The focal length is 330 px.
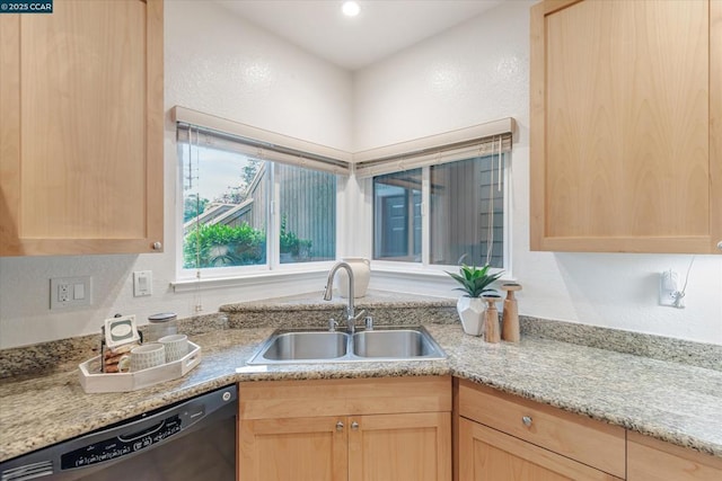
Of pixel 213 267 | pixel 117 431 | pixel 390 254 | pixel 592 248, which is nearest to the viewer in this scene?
pixel 117 431

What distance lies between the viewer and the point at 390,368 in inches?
50.6

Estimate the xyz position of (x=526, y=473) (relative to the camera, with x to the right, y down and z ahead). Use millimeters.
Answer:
(560, 791, 1126)

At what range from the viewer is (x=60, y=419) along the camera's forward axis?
0.90m

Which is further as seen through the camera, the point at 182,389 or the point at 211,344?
the point at 211,344

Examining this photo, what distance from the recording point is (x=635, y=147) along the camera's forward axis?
1.15m

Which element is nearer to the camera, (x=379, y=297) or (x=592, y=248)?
(x=592, y=248)

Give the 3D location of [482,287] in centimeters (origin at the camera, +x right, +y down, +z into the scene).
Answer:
(61, 24, 168)

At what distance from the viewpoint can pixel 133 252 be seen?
3.92 ft

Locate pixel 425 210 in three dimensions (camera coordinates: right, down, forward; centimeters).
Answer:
(44, -21, 226)

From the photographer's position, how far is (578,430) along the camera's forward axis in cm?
102

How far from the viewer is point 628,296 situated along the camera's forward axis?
56.0 inches

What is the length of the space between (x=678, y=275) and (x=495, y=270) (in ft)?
2.48

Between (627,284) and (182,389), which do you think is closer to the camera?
(182,389)

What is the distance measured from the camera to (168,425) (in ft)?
3.35

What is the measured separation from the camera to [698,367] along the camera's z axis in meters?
1.26

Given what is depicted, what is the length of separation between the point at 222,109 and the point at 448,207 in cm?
146

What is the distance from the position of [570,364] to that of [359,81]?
2249mm

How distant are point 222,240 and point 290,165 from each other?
25.2 inches

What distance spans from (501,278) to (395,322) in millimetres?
637

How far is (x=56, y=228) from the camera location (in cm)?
104

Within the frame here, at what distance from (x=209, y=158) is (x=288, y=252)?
77cm

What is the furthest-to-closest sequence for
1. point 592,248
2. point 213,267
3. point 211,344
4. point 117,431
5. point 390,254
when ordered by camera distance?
point 390,254 > point 213,267 > point 211,344 > point 592,248 > point 117,431
